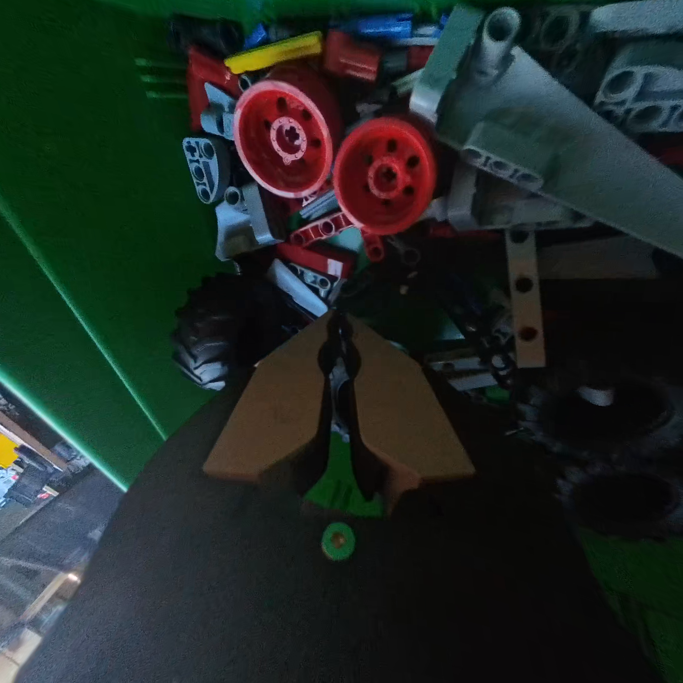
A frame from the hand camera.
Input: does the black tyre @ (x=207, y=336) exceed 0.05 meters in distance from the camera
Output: yes
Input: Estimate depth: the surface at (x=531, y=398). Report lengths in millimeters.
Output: 101 millimeters
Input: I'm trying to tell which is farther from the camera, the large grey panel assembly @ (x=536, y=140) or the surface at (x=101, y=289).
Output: the surface at (x=101, y=289)
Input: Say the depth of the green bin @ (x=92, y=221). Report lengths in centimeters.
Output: 9.3 centimeters
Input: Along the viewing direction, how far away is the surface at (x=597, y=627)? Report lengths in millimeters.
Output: 44 millimeters
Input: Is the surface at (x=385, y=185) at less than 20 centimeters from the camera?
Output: yes
